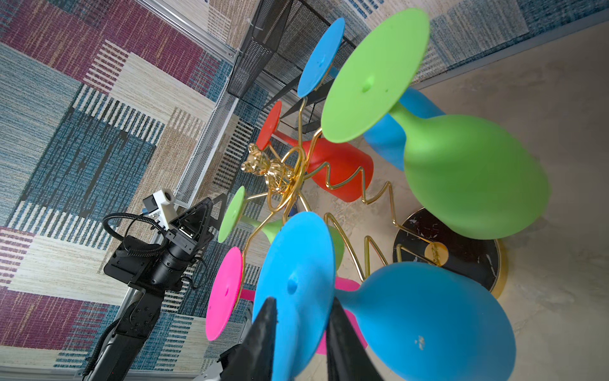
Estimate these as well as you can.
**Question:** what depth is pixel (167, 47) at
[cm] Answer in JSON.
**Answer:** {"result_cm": 68.2}

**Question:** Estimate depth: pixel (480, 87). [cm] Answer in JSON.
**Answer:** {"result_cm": 38.8}

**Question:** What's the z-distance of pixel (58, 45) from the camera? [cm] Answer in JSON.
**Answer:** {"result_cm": 57.1}

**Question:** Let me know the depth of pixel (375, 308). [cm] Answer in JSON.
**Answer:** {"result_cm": 12.8}

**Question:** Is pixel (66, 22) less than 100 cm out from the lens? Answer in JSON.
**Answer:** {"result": true}

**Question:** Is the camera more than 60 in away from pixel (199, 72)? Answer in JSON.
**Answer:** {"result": false}

